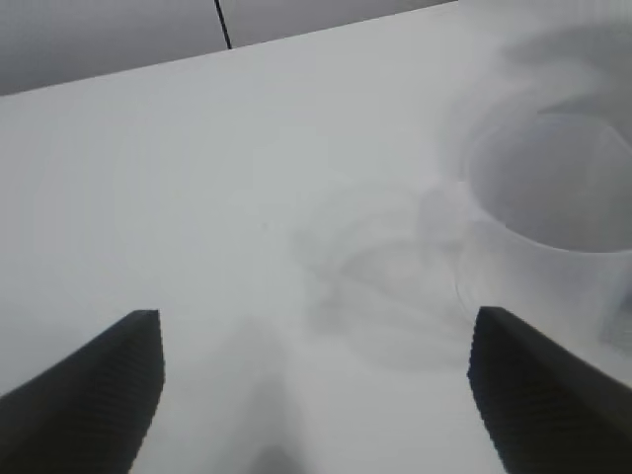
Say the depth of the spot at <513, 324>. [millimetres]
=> 108 millimetres
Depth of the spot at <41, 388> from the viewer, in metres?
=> 0.083 metres
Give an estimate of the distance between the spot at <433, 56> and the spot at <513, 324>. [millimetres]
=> 324 millimetres
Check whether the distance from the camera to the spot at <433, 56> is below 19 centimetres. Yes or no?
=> No
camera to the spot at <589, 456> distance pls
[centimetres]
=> 7.6 centimetres
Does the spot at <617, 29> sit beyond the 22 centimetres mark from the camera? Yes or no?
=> Yes
